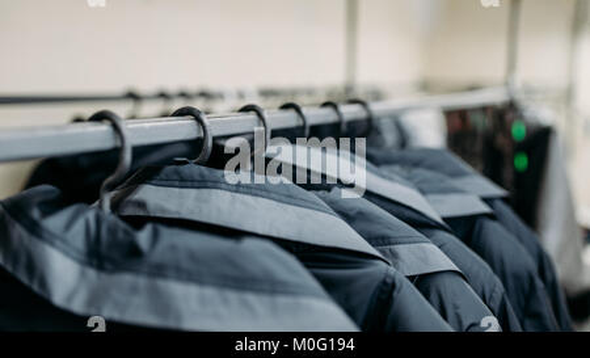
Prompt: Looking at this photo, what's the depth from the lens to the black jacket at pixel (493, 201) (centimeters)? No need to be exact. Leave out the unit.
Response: 106

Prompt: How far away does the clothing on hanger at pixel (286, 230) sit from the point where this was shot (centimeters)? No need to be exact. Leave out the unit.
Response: 66

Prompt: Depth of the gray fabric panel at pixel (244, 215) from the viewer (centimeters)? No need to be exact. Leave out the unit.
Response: 66

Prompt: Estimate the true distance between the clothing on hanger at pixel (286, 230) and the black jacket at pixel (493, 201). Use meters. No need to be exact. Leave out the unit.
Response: 0.50

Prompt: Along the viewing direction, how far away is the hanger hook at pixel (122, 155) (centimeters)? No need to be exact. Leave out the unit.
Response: 62

